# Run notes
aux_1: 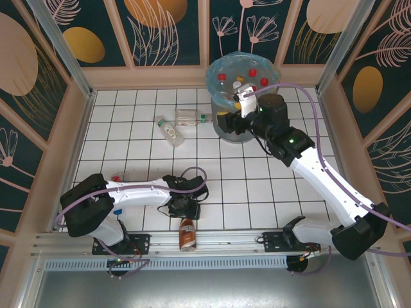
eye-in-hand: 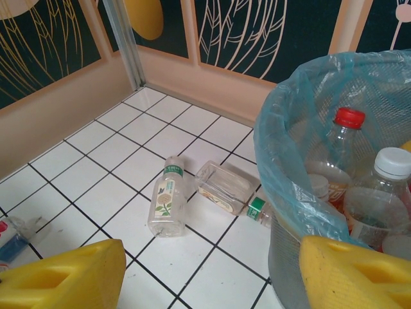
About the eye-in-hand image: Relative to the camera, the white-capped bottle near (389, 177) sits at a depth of 9.8 inches.
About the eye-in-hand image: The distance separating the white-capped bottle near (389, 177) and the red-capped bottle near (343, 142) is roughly 3.0 inches.
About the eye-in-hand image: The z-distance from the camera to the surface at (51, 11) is 23.9 inches.
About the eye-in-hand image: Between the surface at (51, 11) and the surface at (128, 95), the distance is 11.8 inches.
